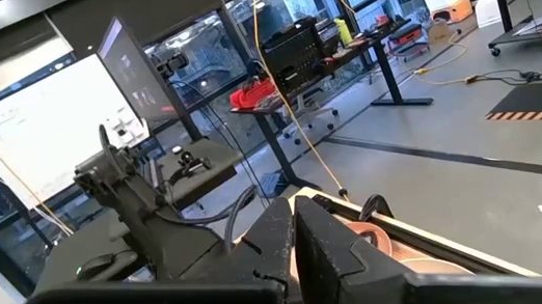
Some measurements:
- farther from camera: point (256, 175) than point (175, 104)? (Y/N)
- Y
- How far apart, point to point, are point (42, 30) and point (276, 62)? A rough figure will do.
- approx. 2.1 m
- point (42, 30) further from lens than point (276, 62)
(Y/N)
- Y
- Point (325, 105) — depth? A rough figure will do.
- approx. 3.9 m
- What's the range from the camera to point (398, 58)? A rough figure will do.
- approx. 4.4 m
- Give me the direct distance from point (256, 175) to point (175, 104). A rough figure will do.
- approx. 2.4 m
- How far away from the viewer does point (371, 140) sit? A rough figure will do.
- approx. 3.0 m
